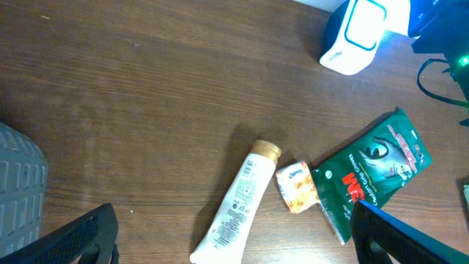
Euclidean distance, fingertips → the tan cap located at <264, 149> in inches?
11.0 inches

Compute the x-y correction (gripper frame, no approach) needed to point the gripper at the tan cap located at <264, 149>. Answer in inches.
right: 1.8 inches, then down: 4.5 inches

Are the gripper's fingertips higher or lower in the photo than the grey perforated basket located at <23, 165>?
lower

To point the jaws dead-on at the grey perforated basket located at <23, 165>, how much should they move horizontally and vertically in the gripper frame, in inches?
left: 7.9 inches, then down: 2.1 inches

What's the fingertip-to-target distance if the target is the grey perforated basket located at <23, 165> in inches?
9.3 inches

